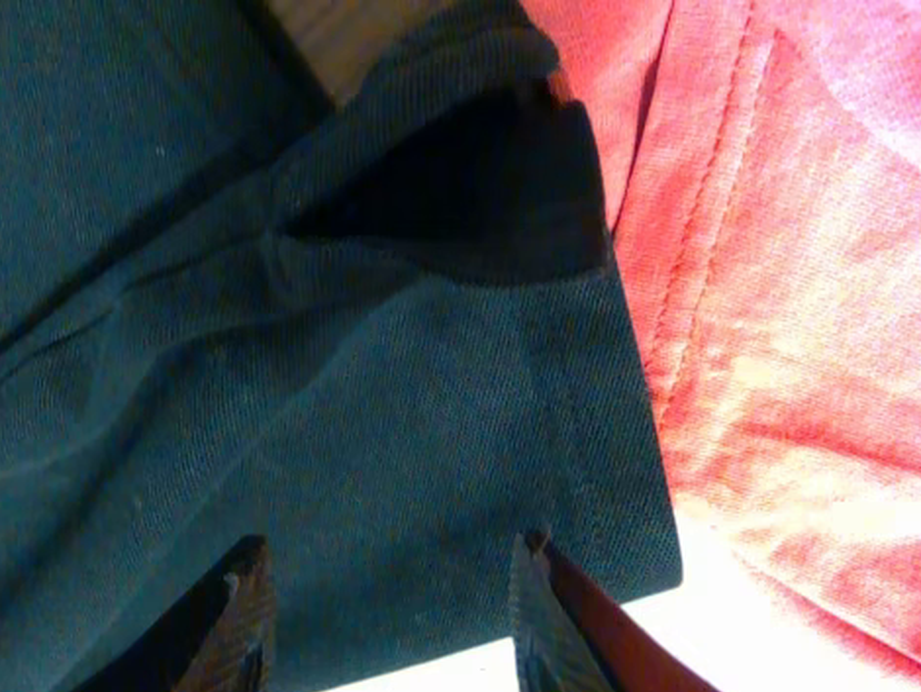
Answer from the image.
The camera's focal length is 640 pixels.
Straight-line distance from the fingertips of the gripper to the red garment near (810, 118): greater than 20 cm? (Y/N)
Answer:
N
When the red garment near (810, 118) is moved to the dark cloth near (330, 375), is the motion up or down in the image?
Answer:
down
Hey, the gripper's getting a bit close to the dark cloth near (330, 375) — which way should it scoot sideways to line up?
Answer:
left
